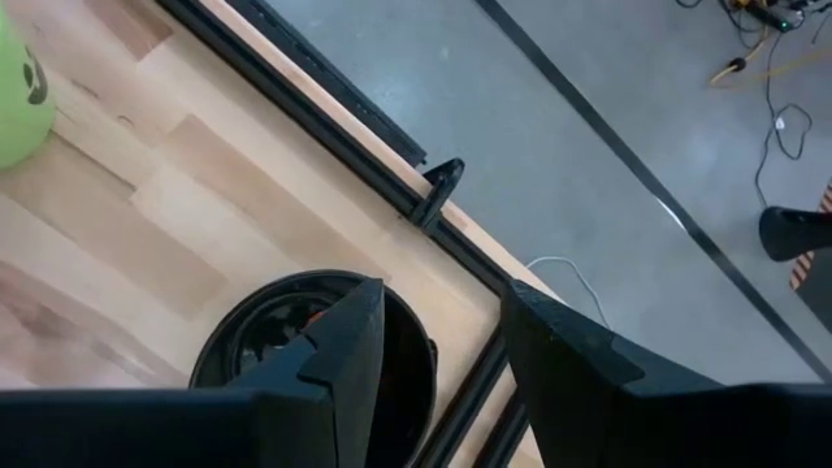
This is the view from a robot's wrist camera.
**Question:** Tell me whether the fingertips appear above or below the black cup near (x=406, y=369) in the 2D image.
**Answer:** above

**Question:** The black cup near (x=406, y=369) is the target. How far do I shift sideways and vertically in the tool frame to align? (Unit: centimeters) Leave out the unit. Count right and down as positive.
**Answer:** -1.6, 14.2

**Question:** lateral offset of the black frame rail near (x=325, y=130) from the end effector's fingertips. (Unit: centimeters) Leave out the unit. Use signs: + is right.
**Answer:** -8.9

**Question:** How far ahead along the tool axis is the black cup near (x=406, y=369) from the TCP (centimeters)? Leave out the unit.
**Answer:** 15.0

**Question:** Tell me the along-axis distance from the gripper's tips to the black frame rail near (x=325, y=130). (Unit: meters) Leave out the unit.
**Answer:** 0.285

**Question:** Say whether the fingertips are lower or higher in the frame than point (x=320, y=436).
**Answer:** higher

